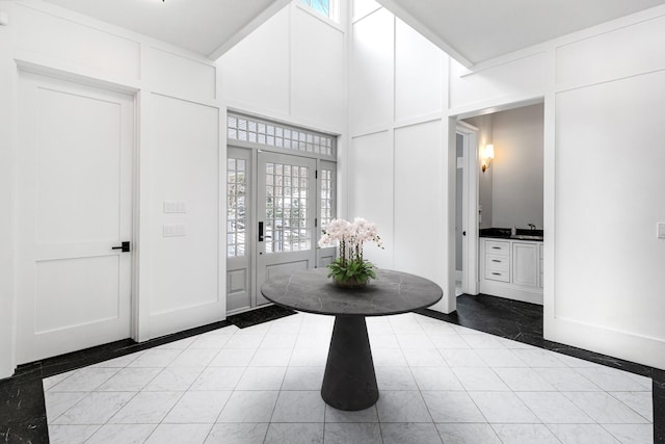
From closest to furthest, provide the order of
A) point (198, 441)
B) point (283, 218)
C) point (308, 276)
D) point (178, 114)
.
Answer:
1. point (198, 441)
2. point (308, 276)
3. point (178, 114)
4. point (283, 218)

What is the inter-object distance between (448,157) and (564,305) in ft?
6.31

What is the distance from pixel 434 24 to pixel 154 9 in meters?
2.35

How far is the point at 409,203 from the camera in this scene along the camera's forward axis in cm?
420

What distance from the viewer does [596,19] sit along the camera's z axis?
8.80 ft

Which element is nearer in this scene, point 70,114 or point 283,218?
point 70,114

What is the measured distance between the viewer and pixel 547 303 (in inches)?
122

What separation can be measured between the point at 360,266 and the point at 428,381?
1051 mm

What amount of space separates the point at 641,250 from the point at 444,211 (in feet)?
5.71

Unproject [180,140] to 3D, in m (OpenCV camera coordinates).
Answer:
(-1.55, -0.83, 3.25)

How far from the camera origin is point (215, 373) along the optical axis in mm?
2449

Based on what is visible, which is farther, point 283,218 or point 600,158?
point 283,218

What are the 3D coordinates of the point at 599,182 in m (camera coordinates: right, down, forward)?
(2.35, -0.35, 2.81)

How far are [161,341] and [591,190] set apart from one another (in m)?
4.20

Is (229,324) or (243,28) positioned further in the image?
(229,324)

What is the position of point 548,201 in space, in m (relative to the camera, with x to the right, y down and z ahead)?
(2.08, -0.20, 3.07)

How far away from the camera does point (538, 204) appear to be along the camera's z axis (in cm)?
482

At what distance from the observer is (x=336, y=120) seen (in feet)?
15.7

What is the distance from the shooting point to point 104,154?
2902mm

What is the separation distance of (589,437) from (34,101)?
4460 mm

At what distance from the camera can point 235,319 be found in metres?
3.65

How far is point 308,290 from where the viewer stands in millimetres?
2029

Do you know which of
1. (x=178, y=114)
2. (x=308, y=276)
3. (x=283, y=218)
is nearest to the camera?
(x=308, y=276)
